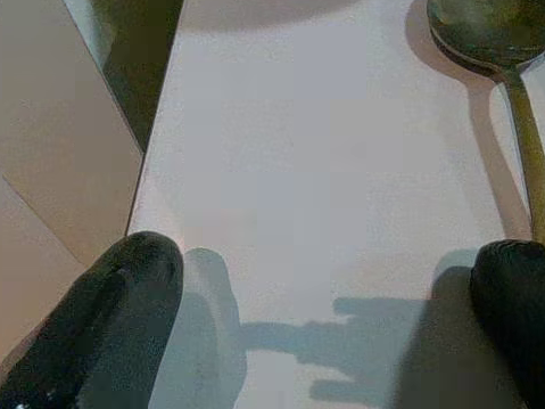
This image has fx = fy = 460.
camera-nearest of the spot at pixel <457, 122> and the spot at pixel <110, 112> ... The spot at pixel <457, 122>.
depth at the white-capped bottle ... Not visible.
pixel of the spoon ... <498, 56>
